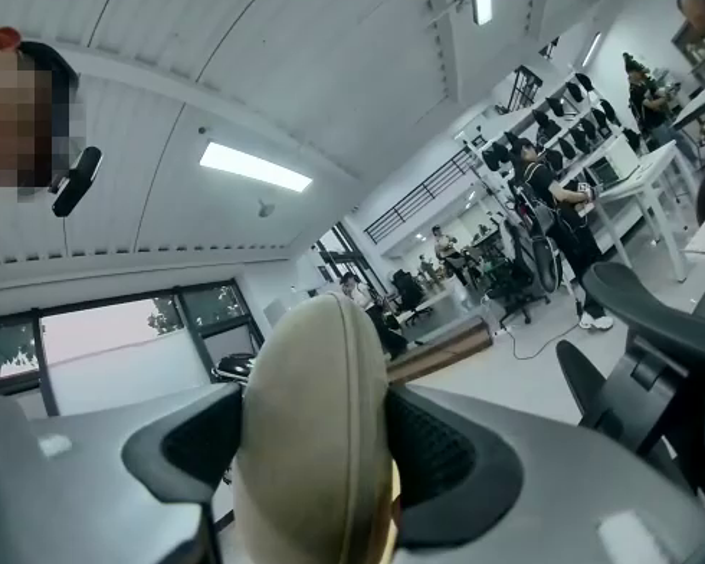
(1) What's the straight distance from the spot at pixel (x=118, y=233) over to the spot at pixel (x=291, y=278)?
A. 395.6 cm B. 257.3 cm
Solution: B
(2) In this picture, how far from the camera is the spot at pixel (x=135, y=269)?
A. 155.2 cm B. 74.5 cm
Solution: A
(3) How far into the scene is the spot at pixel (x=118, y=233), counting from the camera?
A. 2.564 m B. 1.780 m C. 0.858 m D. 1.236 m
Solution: D
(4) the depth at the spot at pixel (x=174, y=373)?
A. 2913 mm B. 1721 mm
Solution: B
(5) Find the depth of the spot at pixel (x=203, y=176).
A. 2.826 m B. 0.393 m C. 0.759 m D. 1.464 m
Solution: D
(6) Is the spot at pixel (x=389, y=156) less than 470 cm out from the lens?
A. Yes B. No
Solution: A
